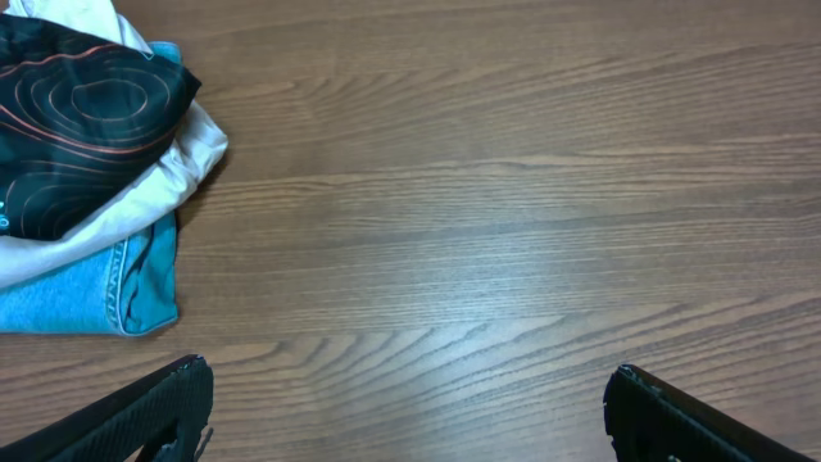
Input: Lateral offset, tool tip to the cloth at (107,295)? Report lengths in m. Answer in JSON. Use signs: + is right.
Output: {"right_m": -0.248}
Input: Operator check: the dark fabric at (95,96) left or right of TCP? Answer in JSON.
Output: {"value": "left"}
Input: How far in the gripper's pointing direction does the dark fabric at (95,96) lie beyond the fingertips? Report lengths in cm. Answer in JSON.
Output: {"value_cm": 25.3}
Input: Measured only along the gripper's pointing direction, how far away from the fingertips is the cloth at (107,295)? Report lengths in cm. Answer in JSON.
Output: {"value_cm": 20.6}
